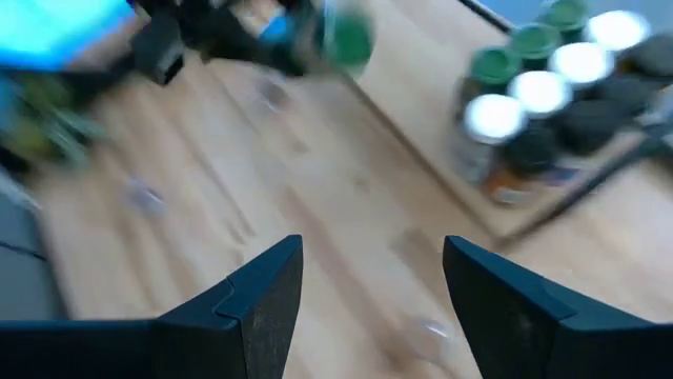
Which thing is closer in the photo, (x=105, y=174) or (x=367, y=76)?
(x=367, y=76)

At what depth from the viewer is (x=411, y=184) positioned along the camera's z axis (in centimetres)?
45.5

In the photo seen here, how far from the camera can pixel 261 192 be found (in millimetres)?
489

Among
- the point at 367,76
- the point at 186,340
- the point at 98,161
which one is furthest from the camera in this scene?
the point at 98,161

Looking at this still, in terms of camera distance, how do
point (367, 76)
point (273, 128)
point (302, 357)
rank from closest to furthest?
point (302, 357), point (367, 76), point (273, 128)

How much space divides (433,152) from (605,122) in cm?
17.5

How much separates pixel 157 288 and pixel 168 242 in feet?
0.211

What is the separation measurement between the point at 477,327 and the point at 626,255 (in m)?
0.416

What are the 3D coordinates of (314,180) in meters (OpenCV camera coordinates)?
(-0.040, -0.015, 0.481)

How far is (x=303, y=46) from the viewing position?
0.239 metres

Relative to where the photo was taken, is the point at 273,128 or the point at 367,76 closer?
the point at 367,76

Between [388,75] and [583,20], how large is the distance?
22.3 cm

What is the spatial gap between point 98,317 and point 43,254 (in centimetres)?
15.3

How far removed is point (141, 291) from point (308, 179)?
0.278 meters

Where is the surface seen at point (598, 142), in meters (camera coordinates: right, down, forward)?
(0.209, -0.040, 0.276)

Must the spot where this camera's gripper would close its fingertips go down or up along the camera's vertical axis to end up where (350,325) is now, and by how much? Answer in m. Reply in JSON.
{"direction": "down", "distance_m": 0.142}

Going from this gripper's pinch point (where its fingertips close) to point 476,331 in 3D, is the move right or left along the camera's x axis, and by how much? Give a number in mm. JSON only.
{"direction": "right", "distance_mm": 23}

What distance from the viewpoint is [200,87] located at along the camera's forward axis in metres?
0.581

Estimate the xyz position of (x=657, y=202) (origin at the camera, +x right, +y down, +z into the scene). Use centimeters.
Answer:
(36.9, 1.3, 39.6)

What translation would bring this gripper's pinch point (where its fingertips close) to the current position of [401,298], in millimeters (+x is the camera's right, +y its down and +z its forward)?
(59, 110, 298)

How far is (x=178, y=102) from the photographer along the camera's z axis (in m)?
0.578

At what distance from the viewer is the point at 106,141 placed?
575 millimetres

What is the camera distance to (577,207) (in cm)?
40.8

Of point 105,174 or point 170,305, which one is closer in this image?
point 170,305

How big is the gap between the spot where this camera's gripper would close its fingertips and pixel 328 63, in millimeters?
166

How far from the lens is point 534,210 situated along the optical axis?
37.3 cm

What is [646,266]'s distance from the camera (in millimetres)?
375
